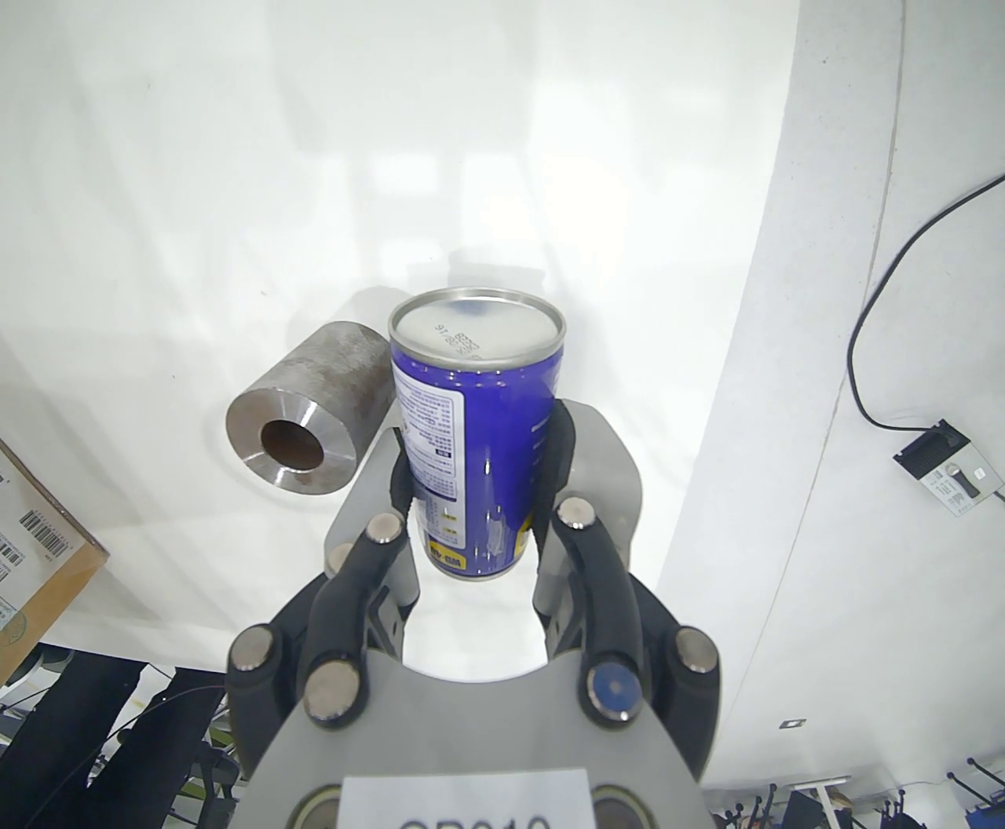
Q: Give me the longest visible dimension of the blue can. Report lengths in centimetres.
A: 8.8 cm.
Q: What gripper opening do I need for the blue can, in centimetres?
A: 3.7 cm.
